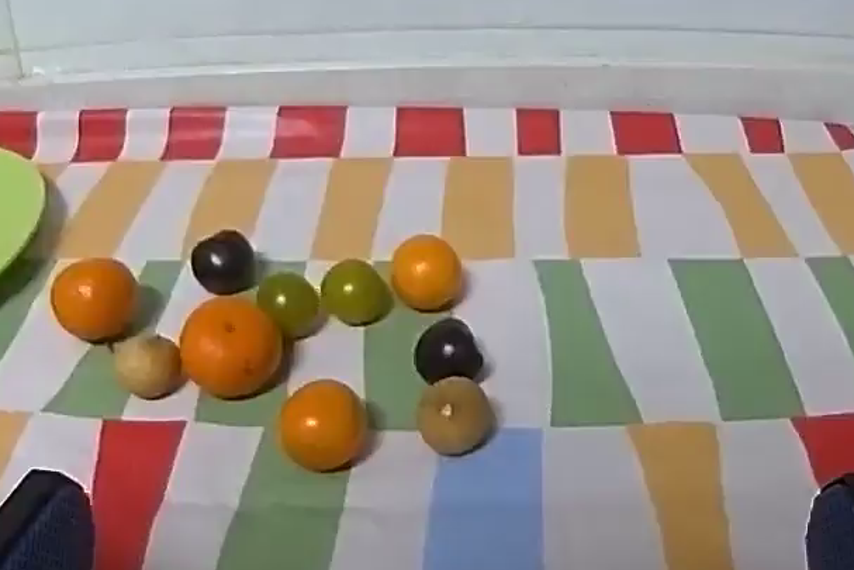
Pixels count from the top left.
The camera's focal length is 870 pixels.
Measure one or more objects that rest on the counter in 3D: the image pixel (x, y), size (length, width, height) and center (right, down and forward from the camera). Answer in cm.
1. orange fruit: [321, 425]; [3.1, 2.2, 2.4]; [-3.8, 5.5, 31.3] cm

